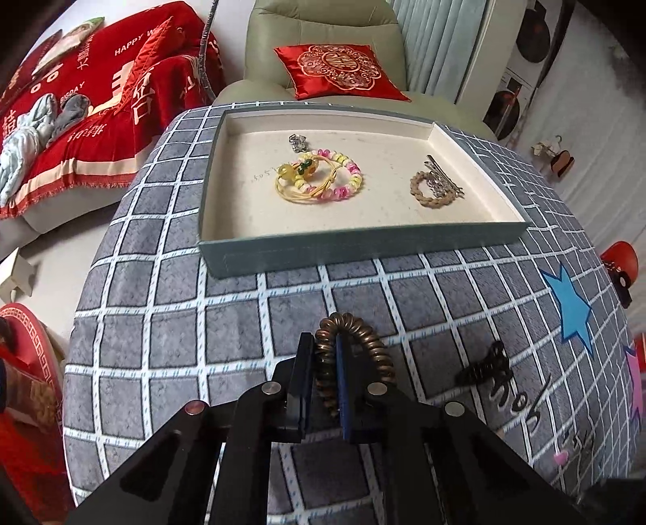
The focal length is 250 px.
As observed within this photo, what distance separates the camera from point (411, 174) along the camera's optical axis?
24.1 cm

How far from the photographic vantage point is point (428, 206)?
0.21 metres

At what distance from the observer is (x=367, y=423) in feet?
0.20

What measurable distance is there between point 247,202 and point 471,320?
0.625ft

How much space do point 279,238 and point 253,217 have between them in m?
0.06

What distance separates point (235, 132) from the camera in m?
0.25

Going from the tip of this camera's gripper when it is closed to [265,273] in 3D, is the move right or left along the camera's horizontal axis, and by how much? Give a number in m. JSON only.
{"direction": "left", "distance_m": 0.038}

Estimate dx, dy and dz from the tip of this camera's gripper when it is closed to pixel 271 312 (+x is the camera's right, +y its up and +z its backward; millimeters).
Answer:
(-31, 14, -10)

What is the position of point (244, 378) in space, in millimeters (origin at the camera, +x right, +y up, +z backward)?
(-43, -53, -118)

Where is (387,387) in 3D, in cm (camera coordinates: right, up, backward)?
(2.0, -3.6, -7.4)

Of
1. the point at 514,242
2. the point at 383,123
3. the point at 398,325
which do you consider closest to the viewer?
the point at 398,325

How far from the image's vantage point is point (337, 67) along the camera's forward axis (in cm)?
64.1

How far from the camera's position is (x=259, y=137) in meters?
0.25

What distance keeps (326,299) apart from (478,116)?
1511mm

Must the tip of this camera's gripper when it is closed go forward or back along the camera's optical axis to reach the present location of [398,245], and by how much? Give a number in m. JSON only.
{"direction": "forward", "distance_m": 0.032}

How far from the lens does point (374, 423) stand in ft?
0.20

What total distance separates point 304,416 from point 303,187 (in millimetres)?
168

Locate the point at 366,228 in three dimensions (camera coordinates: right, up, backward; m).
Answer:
(0.023, 0.027, -0.139)

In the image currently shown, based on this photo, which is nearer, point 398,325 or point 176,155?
point 398,325

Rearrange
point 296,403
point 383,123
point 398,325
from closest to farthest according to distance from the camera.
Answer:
1. point 296,403
2. point 398,325
3. point 383,123

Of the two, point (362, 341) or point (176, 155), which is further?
point (176, 155)

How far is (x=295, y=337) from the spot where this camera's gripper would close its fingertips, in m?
0.02

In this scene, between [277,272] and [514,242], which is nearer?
[277,272]

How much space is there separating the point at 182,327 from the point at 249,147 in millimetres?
197

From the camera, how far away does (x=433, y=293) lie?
0.16 m

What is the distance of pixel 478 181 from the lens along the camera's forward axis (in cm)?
24.6

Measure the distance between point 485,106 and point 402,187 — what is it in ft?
4.53
